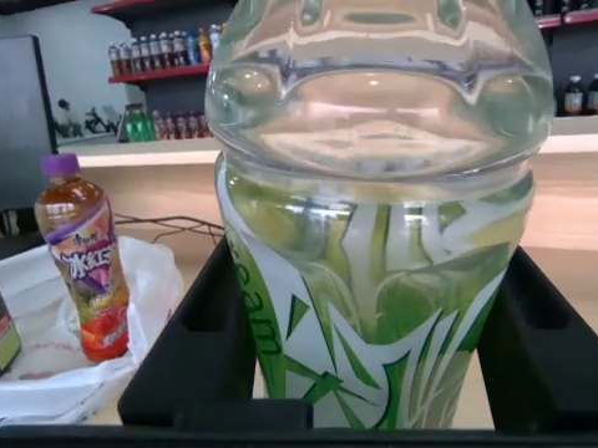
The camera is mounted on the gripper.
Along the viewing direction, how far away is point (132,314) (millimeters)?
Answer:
approx. 405 millimeters
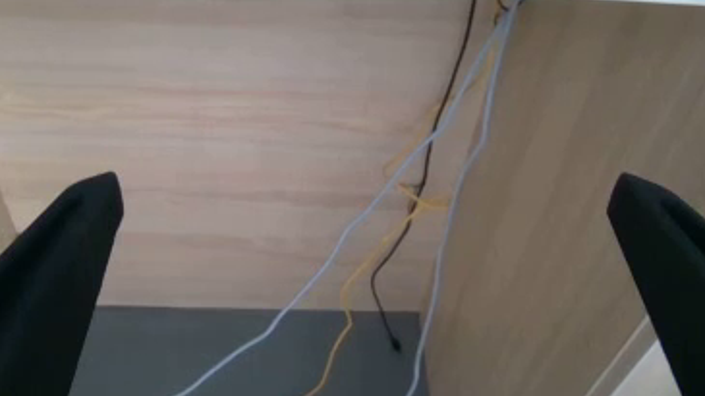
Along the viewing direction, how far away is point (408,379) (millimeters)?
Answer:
approx. 1137 millimeters
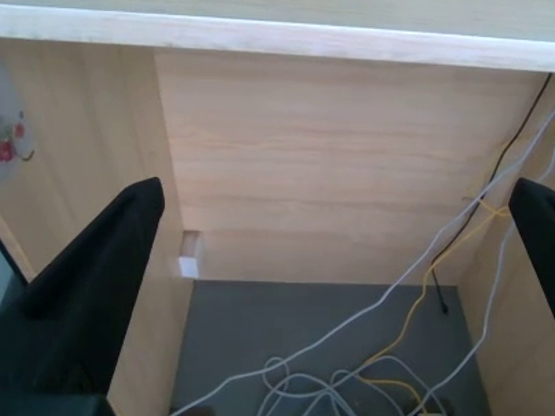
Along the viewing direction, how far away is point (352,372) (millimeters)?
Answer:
approx. 1047 millimeters
